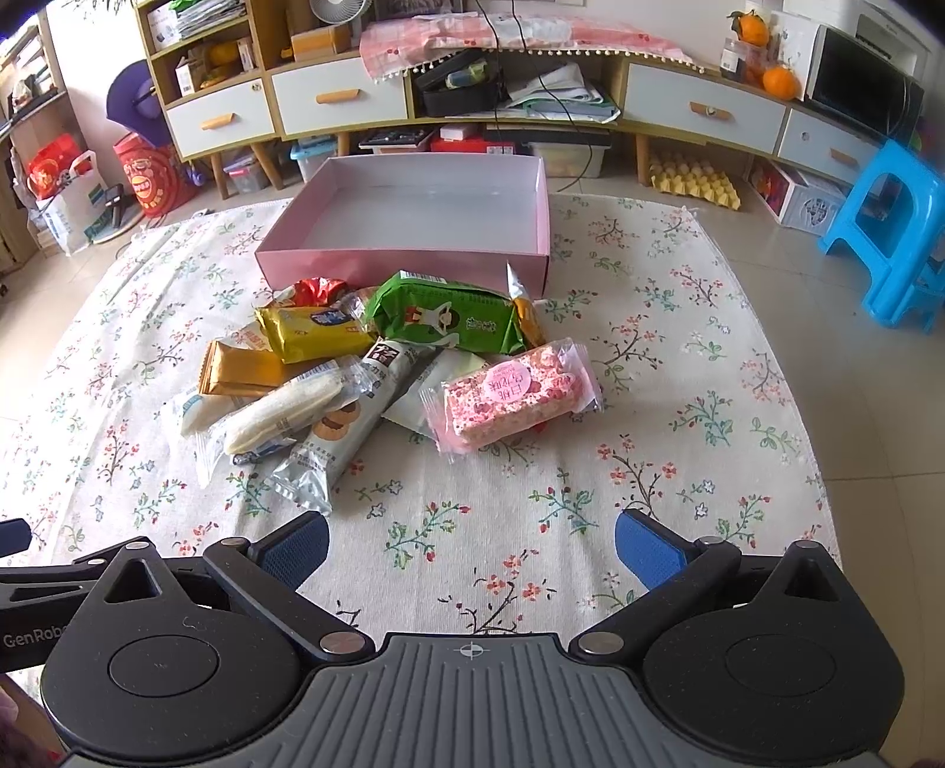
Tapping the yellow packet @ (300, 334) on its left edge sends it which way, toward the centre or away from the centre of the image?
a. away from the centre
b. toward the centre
b. toward the centre
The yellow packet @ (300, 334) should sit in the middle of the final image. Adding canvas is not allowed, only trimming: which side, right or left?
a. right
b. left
a. right
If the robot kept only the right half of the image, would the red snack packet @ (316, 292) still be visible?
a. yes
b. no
b. no
